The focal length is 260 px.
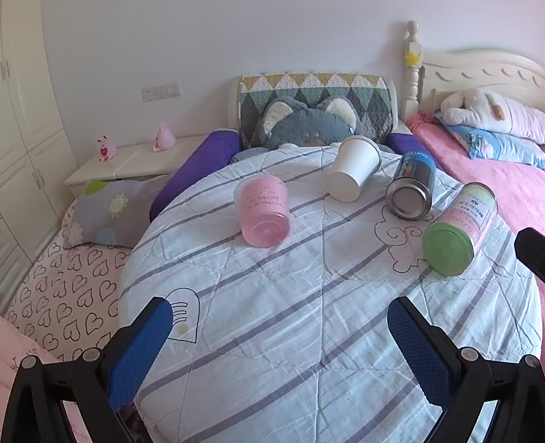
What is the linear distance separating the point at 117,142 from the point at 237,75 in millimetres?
914

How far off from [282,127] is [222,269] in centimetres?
79.0

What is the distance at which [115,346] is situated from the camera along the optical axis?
0.225 ft

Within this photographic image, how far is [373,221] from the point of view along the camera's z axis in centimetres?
32.2

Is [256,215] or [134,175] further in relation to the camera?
[134,175]

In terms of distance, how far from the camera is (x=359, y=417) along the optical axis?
0.145 meters

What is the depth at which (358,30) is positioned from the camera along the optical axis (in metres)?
0.912

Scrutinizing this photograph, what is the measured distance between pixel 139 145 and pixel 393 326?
1.626 metres

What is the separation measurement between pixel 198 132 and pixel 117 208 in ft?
2.078

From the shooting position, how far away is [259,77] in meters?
1.053

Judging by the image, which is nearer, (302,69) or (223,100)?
(302,69)

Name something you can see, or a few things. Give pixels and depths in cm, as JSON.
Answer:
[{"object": "nightstand", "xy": [132, 161], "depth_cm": 120.8}, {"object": "blue-capped metal can", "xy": [410, 188], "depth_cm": 29.1}, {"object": "pink plastic cup", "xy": [263, 212], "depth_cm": 27.6}, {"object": "grey plush", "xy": [305, 127], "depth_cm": 91.6}, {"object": "striped quilt", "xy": [284, 326], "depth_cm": 21.9}, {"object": "white paper cup", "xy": [353, 169], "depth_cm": 33.7}]

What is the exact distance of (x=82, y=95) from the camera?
1218 millimetres

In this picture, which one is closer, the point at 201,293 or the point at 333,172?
the point at 201,293

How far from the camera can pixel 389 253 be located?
276mm

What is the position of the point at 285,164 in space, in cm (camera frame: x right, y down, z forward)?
(2.3, -10.4, 46.4)

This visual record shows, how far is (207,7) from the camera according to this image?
2.986ft

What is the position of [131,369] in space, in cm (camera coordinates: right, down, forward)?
(-4.8, 5.0, 6.8)
